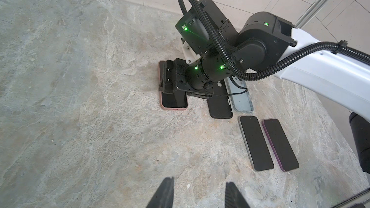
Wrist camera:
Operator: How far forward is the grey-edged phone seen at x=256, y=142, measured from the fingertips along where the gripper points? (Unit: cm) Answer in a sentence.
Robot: Looking down the gripper's axis, the fingertips are behind the grey-edged phone seen at x=256, y=142 by 29.8 cm.
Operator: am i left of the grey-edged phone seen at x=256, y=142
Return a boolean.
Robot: True
